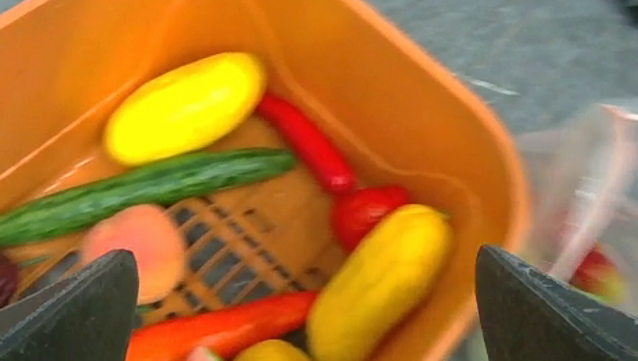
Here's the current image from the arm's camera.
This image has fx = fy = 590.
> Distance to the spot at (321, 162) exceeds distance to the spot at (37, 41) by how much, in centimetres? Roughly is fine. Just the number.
10
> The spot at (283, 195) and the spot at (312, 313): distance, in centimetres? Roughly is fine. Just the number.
11
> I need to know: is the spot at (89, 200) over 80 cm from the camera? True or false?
False
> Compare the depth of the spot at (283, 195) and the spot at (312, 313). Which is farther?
spot at (283, 195)
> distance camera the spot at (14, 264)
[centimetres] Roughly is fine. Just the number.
37
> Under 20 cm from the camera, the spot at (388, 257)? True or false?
False
